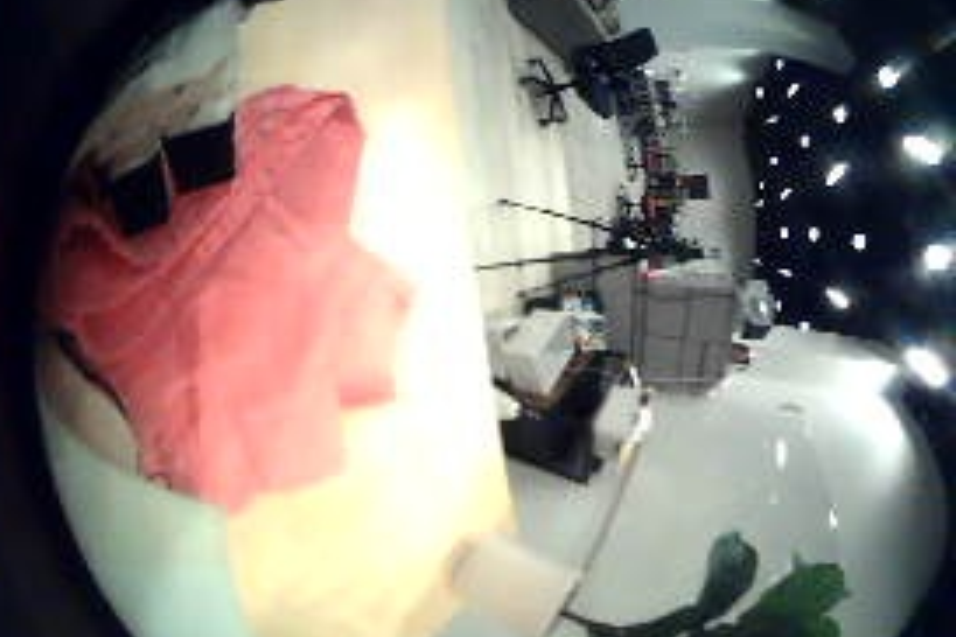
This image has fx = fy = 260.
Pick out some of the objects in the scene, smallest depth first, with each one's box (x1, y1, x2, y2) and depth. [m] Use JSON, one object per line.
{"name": "white box", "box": [595, 385, 641, 458], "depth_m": 1.114}
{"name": "white box", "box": [501, 312, 574, 396], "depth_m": 1.284}

